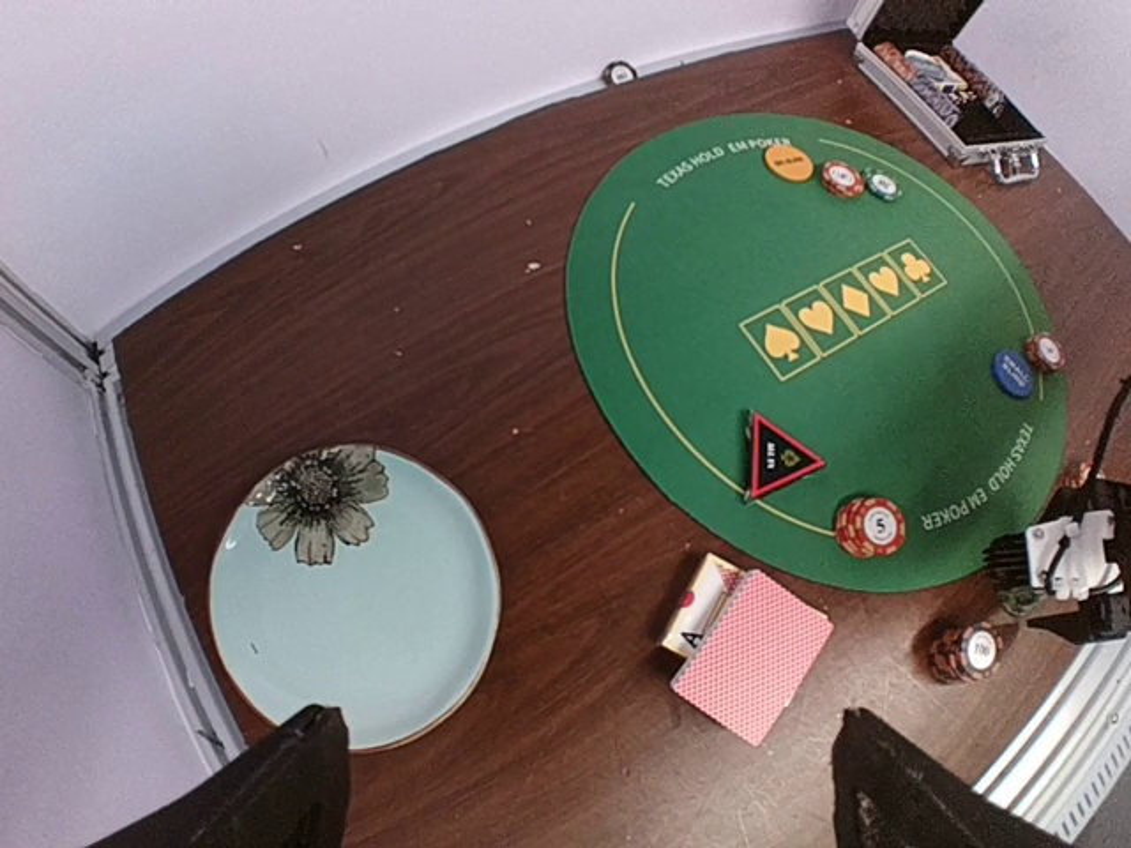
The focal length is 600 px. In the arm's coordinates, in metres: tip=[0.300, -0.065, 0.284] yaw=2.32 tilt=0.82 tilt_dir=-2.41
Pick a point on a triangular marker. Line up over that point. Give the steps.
Triangular marker: pixel (783, 460)
Spot straight below the gripper: (580, 697)
Error right in the image: about 0.140 m
Error up in the image: about 0.153 m
Image right, in the arm's axes = (cos(yaw), sin(yaw)) = (cos(2.32), sin(2.32)) = (-0.681, 0.732)
Image up, in the arm's axes = (-sin(yaw), cos(yaw)) = (-0.732, -0.681)
Move = error right * image right + error up * image up = 0.140 * (-0.681, 0.732) + 0.153 * (-0.732, -0.681) = (-0.207, -0.002) m
Goal = tip + move = (0.300, -0.065) + (-0.207, -0.002) = (0.093, -0.067) m
Distance to move = sqrt((-0.207)^2 + (-0.002)^2) = 0.207 m
Lined up before the move (within 0.02 m)? 0.207 >= 0.02, so no
